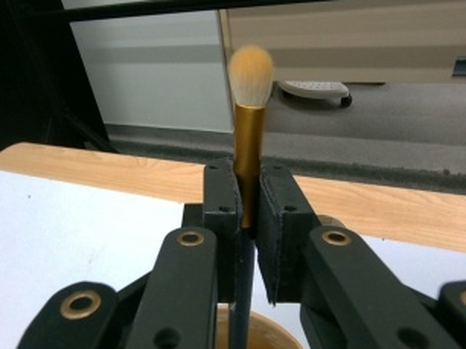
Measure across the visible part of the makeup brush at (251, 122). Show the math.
Real size ≈ 5.3 cm
Edge pixels: (251, 46), (251, 226)
Size in the image = 226 − 46 = 180 px
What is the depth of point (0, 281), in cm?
30.8
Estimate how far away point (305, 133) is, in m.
1.588
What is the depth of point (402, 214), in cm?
32.4
